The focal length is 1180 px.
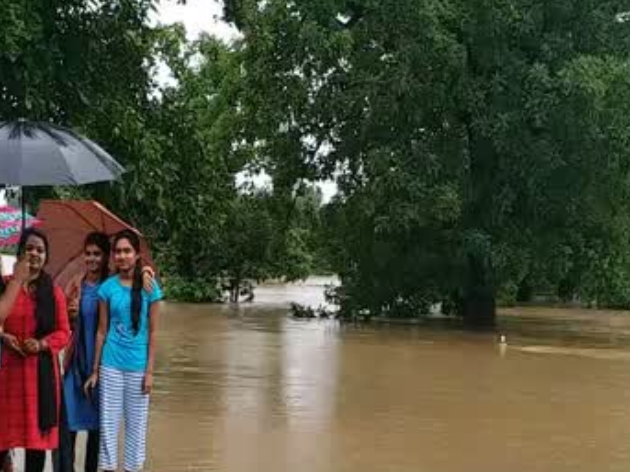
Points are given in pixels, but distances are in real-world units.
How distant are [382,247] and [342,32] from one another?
5.35m

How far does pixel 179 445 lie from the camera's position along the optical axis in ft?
36.4

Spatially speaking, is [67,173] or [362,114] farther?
[362,114]

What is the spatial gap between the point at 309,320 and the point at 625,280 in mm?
8949

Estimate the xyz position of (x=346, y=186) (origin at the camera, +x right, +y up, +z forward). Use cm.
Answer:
(77, 124, 2984)

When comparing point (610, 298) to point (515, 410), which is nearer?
point (515, 410)

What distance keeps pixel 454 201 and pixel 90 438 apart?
19.5m

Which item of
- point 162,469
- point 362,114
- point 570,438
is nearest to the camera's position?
point 162,469

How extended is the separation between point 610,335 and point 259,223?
1066 centimetres

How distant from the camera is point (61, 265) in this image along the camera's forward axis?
945 centimetres

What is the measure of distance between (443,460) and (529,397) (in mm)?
5743

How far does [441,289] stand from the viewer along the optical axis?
31.3 meters

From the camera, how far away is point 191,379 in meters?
17.2

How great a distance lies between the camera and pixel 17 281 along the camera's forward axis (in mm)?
6708

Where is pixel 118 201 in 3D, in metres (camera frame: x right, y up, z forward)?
(-2.17, 0.39, 12.91)

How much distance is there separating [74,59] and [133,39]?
1.12 meters

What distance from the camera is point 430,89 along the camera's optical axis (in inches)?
1098

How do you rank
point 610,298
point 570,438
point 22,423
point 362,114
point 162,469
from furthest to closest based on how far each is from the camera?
point 610,298 → point 362,114 → point 570,438 → point 162,469 → point 22,423

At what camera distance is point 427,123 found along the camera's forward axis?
1138 inches

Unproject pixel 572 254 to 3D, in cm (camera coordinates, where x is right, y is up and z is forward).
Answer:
(649, -47, 3042)

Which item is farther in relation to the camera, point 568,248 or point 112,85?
point 568,248

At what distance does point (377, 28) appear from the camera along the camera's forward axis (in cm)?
2823

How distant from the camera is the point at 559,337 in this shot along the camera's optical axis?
30.0 meters
